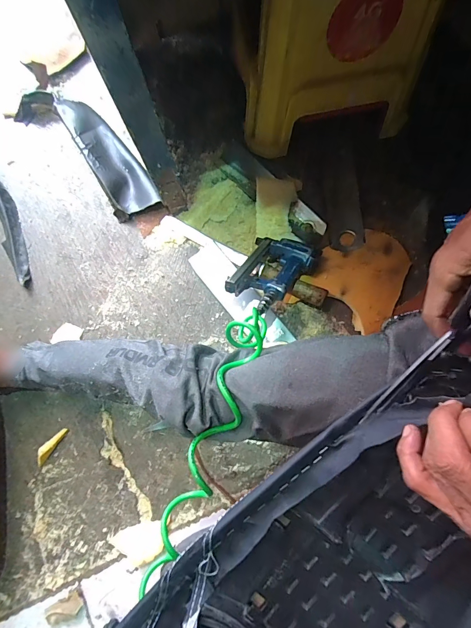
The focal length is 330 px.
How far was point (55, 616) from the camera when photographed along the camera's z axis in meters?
0.578

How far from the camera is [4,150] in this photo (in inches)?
31.36

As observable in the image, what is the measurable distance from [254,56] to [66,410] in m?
0.779

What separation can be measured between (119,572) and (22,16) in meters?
1.210

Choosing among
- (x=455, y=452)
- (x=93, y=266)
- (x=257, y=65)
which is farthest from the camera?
(x=93, y=266)

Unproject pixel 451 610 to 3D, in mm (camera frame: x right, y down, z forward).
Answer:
(191, 262, 291)

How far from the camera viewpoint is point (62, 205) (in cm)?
77.2

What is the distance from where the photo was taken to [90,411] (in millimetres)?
674

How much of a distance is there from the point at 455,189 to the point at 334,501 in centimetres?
76.0

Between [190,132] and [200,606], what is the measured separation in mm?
891

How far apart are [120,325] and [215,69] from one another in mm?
733

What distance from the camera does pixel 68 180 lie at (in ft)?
2.571

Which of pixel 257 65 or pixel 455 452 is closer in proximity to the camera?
pixel 455 452

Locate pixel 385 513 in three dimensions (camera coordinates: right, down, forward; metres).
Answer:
(0.143, 0.189, 0.313)

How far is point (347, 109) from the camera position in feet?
2.187

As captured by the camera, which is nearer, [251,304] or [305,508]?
[305,508]

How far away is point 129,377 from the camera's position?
1.536 feet

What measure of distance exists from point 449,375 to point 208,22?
95.3 centimetres

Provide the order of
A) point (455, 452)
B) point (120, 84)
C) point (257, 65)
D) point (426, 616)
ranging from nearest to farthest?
point (455, 452), point (426, 616), point (120, 84), point (257, 65)

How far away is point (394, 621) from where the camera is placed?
308 mm

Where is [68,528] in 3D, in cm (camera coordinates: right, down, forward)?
(-31.9, 40.9, 62.8)

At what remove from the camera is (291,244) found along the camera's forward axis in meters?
0.691
